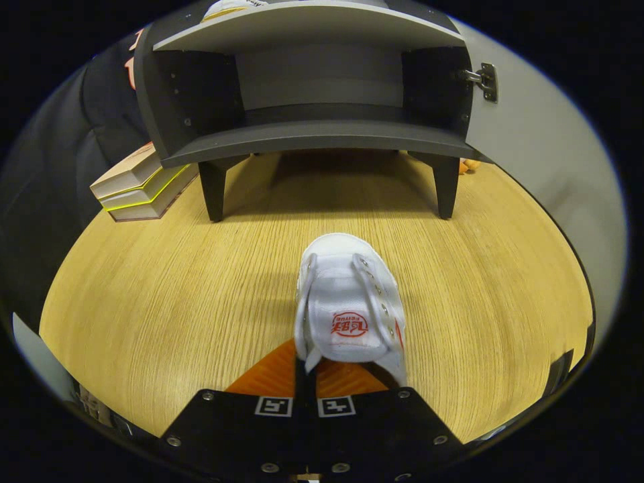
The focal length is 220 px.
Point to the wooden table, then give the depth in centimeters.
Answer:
(171,295), 19.7 centimeters

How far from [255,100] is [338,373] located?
51.8 centimetres

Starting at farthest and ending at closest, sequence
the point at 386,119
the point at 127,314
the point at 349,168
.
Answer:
1. the point at 349,168
2. the point at 386,119
3. the point at 127,314

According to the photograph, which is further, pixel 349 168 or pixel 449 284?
pixel 349 168

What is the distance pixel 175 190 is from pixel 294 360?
1.299ft

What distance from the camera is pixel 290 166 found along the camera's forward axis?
1.250 feet

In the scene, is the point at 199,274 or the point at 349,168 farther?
the point at 349,168

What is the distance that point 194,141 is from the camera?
21.1cm

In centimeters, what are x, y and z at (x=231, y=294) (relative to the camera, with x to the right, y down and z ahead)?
(-9.0, 6.1, 20.0)

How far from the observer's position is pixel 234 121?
0.28 metres

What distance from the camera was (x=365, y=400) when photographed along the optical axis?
0.206 ft

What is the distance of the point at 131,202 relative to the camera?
269 millimetres

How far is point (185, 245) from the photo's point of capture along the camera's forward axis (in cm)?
25.3

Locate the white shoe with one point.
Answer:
[349,305]

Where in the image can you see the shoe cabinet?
(312, 80)

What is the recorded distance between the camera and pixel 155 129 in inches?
5.73

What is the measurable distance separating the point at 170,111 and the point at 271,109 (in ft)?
0.81

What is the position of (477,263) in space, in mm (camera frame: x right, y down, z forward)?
(187, 28, 215)

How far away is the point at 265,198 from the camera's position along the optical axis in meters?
0.31

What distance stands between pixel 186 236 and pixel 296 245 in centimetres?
16.1
